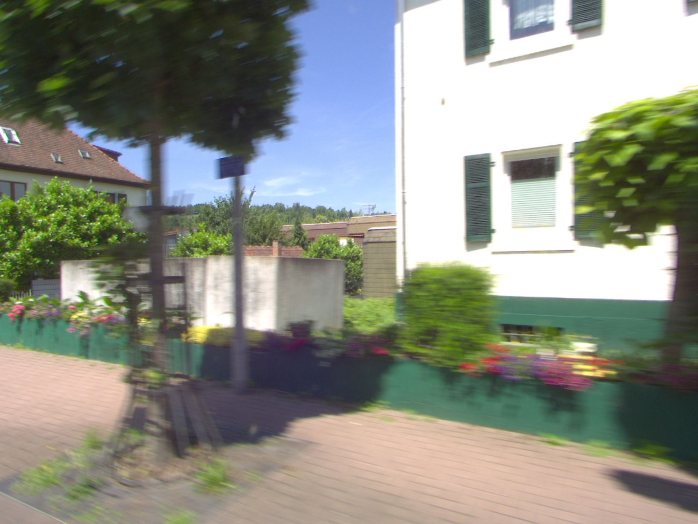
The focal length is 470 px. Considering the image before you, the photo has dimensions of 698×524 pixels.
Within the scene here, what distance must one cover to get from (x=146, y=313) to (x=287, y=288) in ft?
17.6

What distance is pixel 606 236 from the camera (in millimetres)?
5061

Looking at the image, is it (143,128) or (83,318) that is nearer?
(143,128)

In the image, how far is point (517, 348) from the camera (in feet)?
27.3

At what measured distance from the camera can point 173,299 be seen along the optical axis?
10.5ft

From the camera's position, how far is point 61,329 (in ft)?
22.0

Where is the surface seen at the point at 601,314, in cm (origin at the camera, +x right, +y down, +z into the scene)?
(406, 81, 782)

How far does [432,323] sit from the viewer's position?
3.91 m

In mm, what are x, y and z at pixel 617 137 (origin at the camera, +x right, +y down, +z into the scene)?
(2600, -1167, 4718)

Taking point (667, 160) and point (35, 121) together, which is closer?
point (35, 121)

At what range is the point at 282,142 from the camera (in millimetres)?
3439

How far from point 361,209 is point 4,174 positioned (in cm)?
3618

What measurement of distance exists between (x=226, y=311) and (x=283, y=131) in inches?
232

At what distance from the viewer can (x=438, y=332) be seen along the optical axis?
3.88 metres

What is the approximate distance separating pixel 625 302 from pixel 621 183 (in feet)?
11.0

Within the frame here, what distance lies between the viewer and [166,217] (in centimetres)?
307

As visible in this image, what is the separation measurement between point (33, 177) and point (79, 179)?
2.44 metres

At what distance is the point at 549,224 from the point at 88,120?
7713mm

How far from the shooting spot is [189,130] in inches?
131

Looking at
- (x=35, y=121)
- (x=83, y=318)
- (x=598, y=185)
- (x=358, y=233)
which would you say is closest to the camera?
(x=35, y=121)

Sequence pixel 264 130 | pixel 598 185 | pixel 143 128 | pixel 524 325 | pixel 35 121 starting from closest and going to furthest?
pixel 35 121 → pixel 143 128 → pixel 264 130 → pixel 598 185 → pixel 524 325

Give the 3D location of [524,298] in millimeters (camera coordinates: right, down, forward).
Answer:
(3056, 604, 8373)
